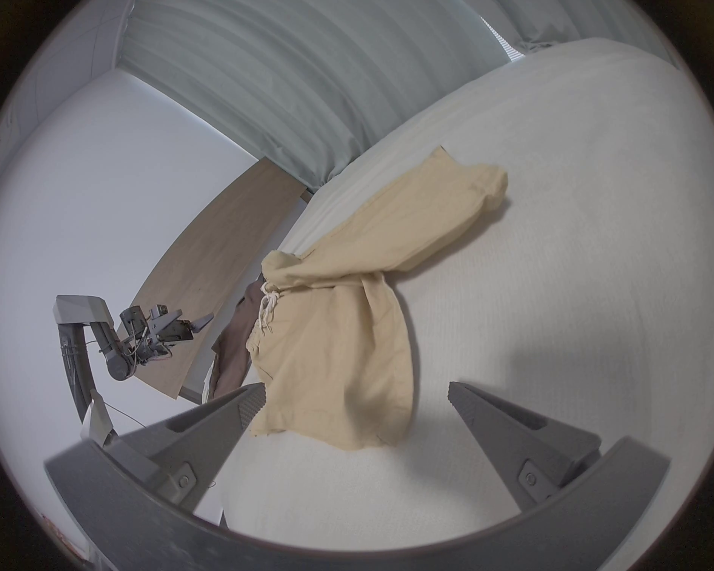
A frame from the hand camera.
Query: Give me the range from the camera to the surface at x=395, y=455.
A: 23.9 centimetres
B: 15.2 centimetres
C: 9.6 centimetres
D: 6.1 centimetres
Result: C: 9.6 centimetres
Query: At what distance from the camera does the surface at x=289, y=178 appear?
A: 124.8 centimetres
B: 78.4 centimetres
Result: A: 124.8 centimetres
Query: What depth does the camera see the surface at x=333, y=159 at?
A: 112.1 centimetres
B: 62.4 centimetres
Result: A: 112.1 centimetres
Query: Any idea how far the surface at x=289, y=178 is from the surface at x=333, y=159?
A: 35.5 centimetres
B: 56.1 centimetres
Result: A: 35.5 centimetres
